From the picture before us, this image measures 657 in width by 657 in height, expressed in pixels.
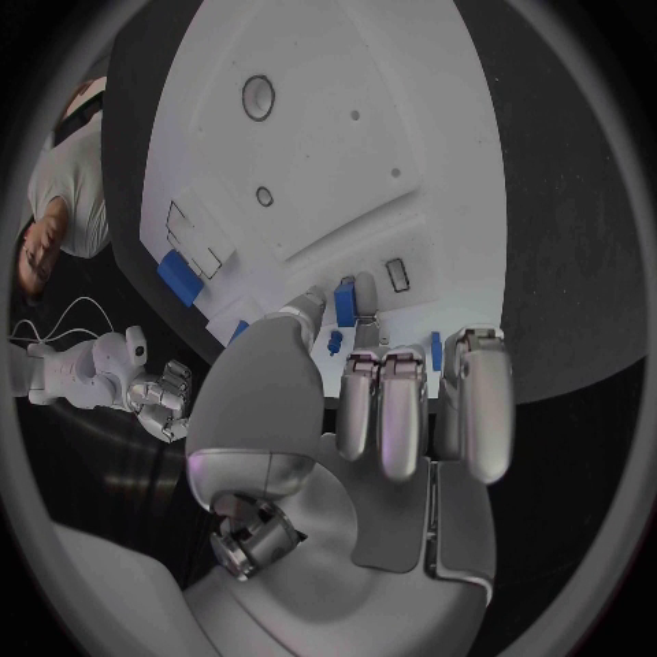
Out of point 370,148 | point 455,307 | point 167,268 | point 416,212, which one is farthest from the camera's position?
point 167,268

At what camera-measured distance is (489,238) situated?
0.278ft

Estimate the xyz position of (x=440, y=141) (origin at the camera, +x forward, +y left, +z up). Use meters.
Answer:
(0.065, -0.056, 0.076)

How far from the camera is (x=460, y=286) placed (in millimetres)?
115

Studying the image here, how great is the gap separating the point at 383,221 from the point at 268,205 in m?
0.077

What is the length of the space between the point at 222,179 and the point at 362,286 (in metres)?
0.121

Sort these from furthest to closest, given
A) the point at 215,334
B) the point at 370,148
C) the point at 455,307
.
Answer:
the point at 215,334 → the point at 455,307 → the point at 370,148

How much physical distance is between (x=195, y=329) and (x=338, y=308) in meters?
0.396

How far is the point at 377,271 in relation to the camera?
0.123m

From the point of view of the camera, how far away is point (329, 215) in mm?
106

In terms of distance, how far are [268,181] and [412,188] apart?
0.086 meters

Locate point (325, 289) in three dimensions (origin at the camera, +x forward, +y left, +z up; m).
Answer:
(0.149, 0.004, 0.026)

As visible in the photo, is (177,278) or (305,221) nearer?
(305,221)

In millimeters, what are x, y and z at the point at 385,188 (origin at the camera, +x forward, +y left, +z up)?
(86, -30, 61)

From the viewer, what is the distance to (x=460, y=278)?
0.111m

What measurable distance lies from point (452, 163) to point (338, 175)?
0.063m

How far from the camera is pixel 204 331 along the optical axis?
35.2cm

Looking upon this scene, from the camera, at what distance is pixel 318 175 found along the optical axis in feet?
0.300

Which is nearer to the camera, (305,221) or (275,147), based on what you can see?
(275,147)

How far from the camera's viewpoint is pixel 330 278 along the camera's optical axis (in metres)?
0.140

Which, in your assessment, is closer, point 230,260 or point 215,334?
point 230,260

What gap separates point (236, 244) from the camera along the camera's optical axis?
154 millimetres

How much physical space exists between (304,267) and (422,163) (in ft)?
0.347
